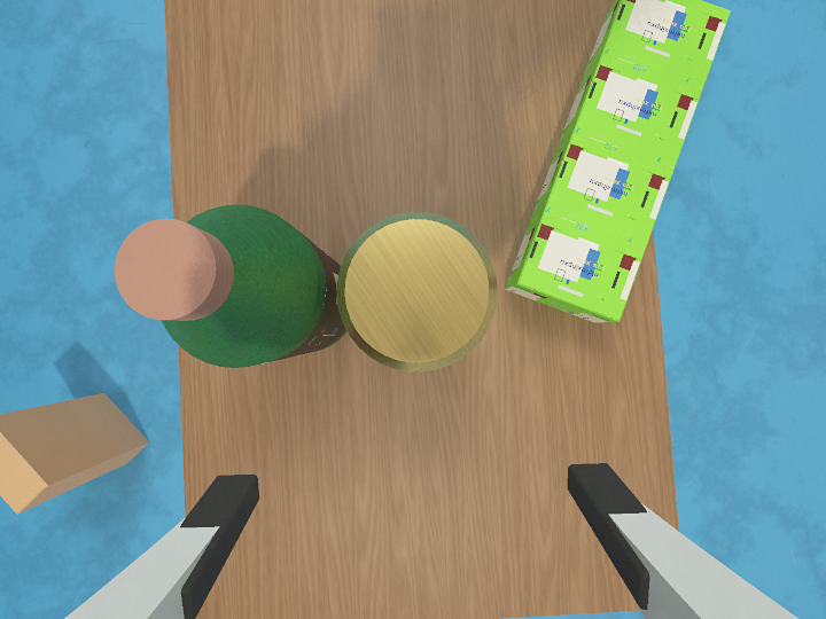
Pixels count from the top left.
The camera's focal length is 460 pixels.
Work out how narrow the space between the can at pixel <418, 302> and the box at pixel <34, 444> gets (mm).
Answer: 166
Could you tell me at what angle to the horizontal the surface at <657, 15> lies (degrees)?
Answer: 0
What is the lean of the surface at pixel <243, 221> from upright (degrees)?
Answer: 31
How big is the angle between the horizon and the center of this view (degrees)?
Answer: 88
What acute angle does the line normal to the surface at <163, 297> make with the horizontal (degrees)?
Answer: 90
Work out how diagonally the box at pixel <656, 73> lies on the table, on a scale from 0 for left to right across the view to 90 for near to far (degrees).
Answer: 69
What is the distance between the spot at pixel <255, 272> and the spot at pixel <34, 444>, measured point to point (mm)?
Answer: 174
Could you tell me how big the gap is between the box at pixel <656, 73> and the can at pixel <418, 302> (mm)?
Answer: 26
